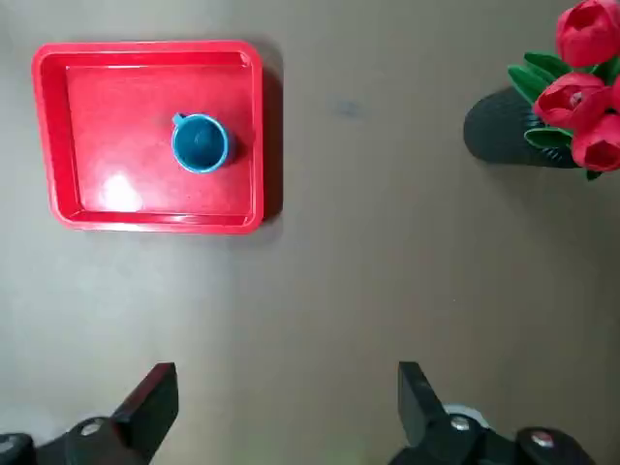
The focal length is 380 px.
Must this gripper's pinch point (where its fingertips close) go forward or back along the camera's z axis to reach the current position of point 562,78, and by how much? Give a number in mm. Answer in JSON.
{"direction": "forward", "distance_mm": 70}

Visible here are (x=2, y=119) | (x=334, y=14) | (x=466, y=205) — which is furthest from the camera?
(x=2, y=119)

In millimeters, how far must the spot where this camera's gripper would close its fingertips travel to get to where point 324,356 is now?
480

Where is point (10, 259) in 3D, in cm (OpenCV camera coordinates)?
(-50.7, 4.2, 62.6)

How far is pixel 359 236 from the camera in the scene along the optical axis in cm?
56.6

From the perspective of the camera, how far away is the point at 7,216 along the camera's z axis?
0.61m

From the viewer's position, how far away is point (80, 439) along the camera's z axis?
0.302ft

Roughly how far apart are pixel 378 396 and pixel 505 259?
299 millimetres

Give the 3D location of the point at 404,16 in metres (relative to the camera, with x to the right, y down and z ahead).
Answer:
(0.124, -0.291, 0.498)

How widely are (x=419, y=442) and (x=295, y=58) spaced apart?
1.714ft

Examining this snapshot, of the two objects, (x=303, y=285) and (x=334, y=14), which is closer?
(x=334, y=14)

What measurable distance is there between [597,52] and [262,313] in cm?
51.6

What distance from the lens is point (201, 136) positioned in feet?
1.77

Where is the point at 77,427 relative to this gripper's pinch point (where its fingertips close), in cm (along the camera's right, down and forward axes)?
(-5.2, -0.5, -6.0)

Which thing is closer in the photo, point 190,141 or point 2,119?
point 190,141

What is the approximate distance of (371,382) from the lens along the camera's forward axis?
614 millimetres

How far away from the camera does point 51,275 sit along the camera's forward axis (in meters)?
0.63

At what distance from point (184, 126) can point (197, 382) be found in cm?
42.6

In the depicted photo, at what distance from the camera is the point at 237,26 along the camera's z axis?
519mm

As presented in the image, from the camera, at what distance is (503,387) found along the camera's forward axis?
59.5 cm

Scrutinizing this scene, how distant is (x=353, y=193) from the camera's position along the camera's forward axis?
55.3cm

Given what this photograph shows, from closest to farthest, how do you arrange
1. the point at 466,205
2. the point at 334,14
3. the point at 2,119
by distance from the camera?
the point at 334,14 → the point at 466,205 → the point at 2,119

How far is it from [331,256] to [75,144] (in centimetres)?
43.1

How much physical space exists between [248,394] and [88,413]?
0.30m

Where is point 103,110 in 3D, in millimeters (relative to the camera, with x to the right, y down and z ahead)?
(-313, -185, 559)

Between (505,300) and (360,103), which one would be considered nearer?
(360,103)

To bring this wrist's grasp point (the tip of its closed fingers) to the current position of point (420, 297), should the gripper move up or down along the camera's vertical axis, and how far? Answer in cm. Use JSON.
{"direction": "down", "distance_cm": 4.4}
